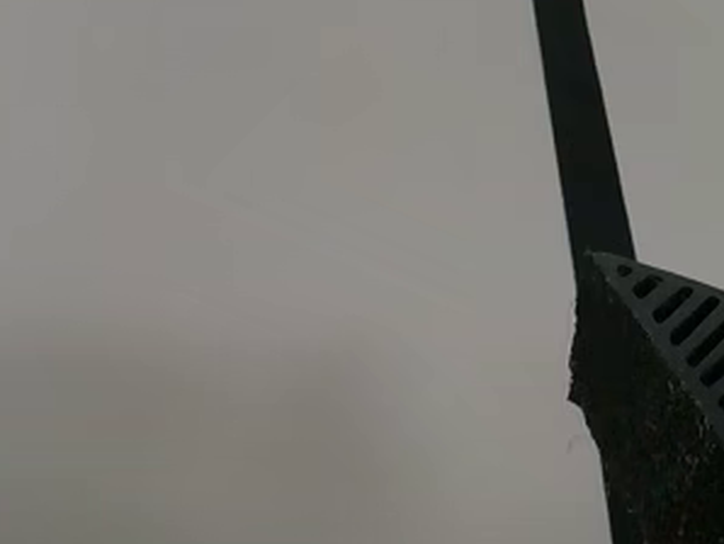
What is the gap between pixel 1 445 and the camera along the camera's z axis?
312mm

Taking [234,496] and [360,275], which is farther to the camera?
[360,275]

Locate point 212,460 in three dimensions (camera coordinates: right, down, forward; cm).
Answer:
(-4.9, 6.2, 31.2)

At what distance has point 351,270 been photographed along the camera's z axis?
0.37 meters

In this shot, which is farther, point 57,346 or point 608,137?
point 608,137

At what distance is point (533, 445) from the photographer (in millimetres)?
320

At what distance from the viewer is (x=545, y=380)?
0.34 metres

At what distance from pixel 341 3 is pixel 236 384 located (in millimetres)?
228

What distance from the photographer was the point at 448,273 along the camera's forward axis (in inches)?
14.47

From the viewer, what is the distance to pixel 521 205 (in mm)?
392

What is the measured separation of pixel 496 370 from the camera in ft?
1.11

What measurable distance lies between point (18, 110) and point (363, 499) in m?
0.24

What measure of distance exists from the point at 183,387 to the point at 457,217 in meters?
0.13

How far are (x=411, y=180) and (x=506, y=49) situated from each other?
10.1 cm

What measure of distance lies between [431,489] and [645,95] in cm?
22.6

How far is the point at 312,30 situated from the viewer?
464 mm

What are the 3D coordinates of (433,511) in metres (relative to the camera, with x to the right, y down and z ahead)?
(0.023, 0.076, 0.303)

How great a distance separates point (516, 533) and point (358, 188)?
0.16 metres

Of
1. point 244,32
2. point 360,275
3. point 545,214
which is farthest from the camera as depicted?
point 244,32

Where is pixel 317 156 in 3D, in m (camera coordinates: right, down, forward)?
(-0.019, -0.049, 0.407)

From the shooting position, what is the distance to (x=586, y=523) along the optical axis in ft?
0.99

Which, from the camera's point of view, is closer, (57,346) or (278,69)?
(57,346)

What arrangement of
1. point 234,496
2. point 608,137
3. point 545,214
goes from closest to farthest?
1. point 234,496
2. point 545,214
3. point 608,137
